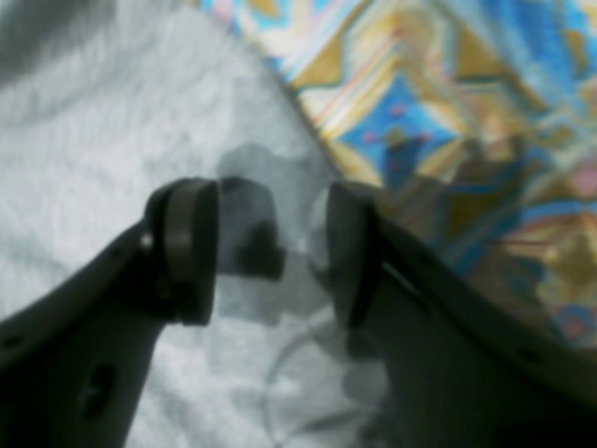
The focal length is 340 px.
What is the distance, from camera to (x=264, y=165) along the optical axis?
0.430 feet

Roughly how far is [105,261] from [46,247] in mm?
95

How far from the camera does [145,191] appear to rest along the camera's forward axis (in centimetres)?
13.5

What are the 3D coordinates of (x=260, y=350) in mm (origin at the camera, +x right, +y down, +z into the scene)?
(-16, 52, 140)

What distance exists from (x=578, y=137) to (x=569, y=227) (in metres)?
0.031

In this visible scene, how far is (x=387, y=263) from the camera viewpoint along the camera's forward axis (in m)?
0.083

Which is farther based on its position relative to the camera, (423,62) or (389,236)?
(423,62)

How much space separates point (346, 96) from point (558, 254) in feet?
0.307

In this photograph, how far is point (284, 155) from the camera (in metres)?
0.130

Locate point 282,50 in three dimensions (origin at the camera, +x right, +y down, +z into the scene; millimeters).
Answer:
(-6, -64, 126)

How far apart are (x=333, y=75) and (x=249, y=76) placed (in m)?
0.031

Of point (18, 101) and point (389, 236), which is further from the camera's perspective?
point (18, 101)

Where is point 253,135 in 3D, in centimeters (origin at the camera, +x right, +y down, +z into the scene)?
(-1.8, -3.4, 13.0)

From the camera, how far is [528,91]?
0.123 m

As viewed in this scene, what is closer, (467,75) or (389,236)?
(389,236)

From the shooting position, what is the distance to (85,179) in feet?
0.447

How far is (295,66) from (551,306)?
0.417 ft

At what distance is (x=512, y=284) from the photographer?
131mm

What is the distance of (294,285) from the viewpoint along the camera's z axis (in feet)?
0.446

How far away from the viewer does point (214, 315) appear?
13.9 centimetres
